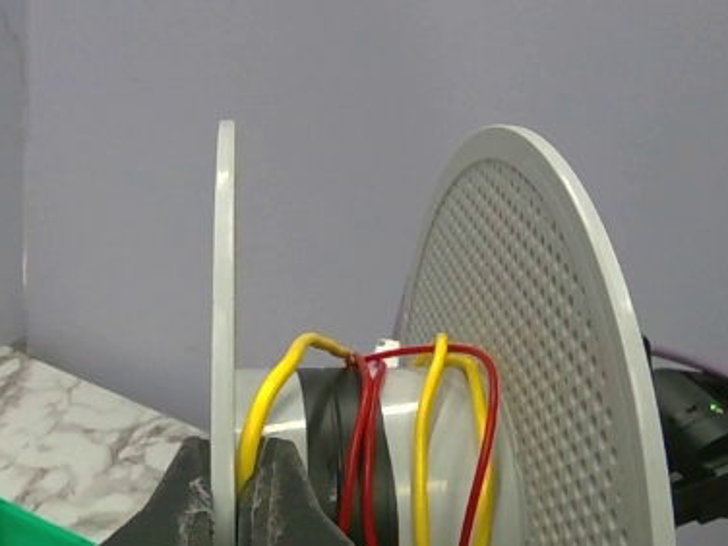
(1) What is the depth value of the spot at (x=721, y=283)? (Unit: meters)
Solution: Around 0.757 m
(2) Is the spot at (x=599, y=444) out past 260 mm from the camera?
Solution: No
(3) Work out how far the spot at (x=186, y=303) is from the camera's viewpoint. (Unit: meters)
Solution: Around 0.986 m
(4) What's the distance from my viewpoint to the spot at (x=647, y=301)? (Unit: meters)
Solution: Around 0.785 m
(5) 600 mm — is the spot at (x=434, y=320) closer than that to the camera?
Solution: Yes
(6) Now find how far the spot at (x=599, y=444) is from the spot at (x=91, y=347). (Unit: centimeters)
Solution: Around 101.2 cm
